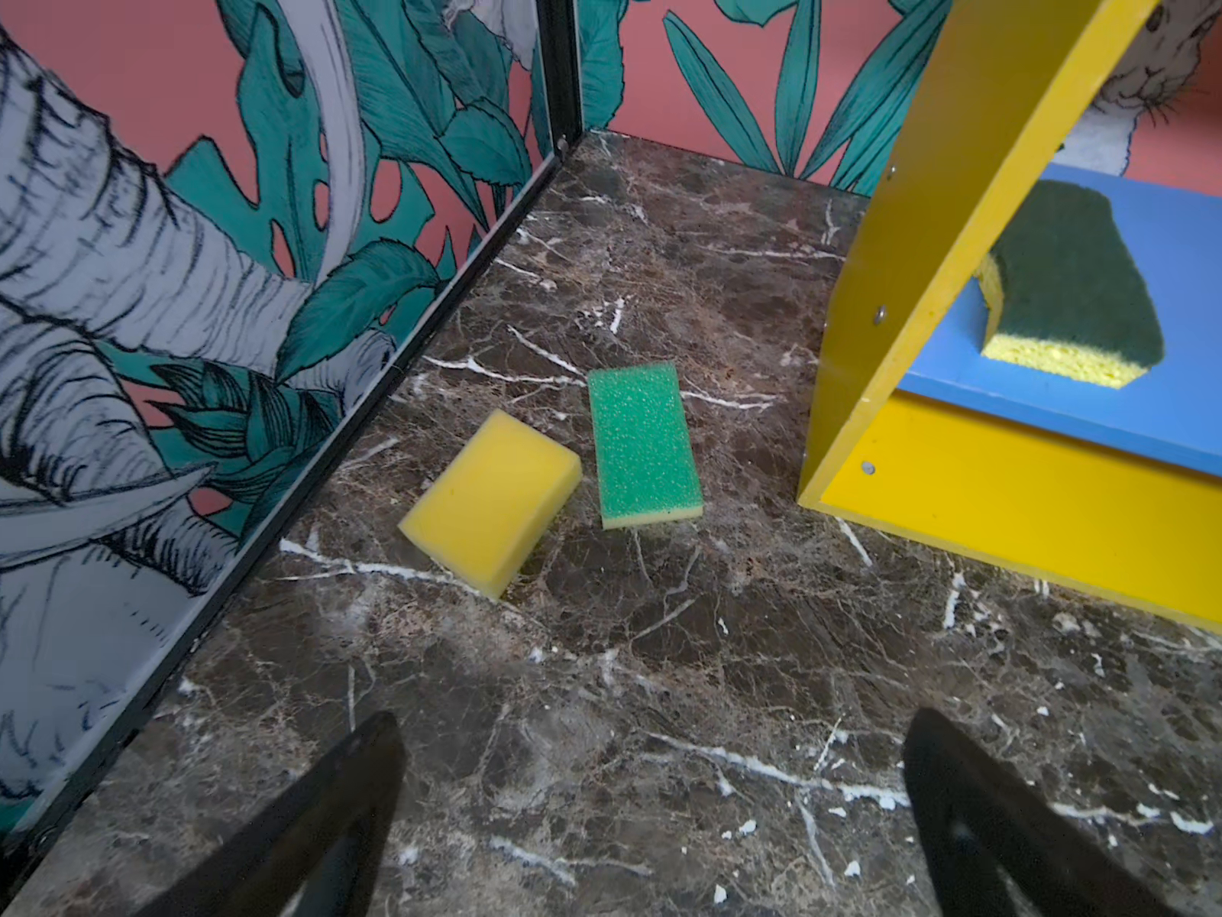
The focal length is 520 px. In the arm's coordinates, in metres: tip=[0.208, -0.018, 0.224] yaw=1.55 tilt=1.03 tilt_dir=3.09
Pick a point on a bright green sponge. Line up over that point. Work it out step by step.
Bright green sponge: at (644, 453)
Going straight down, the gripper lands at: (621, 776)
Offset right in the picture ≈ 0.012 m
Offset up in the picture ≈ 0.179 m
Picture right, in the arm's axes = (cos(yaw), sin(yaw)) = (cos(1.55), sin(1.55)) = (0.021, 1.000)
Picture up, in the arm's axes = (-sin(yaw), cos(yaw)) = (-1.000, 0.021)
Move = offset right × picture right + offset up × picture up = 0.012 × (0.021, 1.000) + 0.179 × (-1.000, 0.021) = (-0.179, 0.016) m
Goal = tip + move = (0.208, -0.018) + (-0.179, 0.016) = (0.029, -0.002) m
Length of the move = √((-0.179)² + 0.016²) = 0.180 m
Lined up before the move (within 0.02 m)? 0.180 ≥ 0.02, so no
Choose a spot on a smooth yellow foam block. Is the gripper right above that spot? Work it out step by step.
Smooth yellow foam block: at (476, 523)
Going straight down, the gripper lands at: (621, 776)
Offset right in the picture ≈ -0.092 m
Offset up in the picture ≈ 0.125 m
Picture right, in the arm's axes = (cos(yaw), sin(yaw)) = (cos(1.55), sin(1.55)) = (0.021, 1.000)
Picture up, in the arm's axes = (-sin(yaw), cos(yaw)) = (-1.000, 0.021)
Move = offset right × picture right + offset up × picture up = -0.092 × (0.021, 1.000) + 0.125 × (-1.000, 0.021) = (-0.127, -0.089) m
Goal = tip + move = (0.208, -0.018) + (-0.127, -0.089) = (0.081, -0.107) m
Length of the move = √((-0.127)² + (-0.089)²) = 0.155 m
Lined up (within 0.02 m)? 0.155 ≥ 0.02, so no
